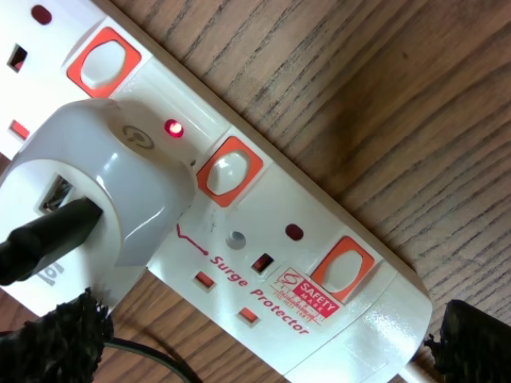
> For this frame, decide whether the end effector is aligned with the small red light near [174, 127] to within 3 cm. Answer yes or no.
no
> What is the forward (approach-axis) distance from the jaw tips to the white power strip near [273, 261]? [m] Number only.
0.031
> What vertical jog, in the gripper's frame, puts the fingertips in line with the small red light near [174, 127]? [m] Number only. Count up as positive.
0.042
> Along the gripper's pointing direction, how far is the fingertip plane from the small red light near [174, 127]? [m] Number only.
0.041
